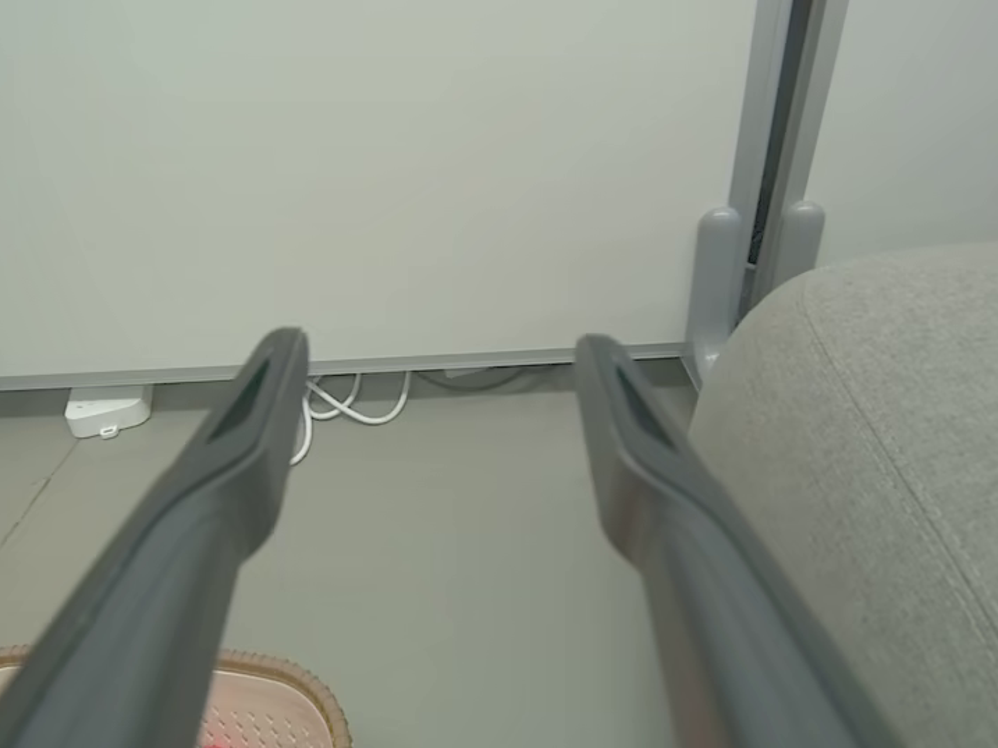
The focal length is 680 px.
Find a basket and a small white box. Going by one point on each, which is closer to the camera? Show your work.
Basket: pixel (276, 720), depth ≈ 42.3 cm
Small white box: pixel (109, 410), depth ≈ 82.5 cm
Depths: 42.3 < 82.5
Closer: basket
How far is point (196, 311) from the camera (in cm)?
74.6
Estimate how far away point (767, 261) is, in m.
0.69
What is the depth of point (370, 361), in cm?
77.8
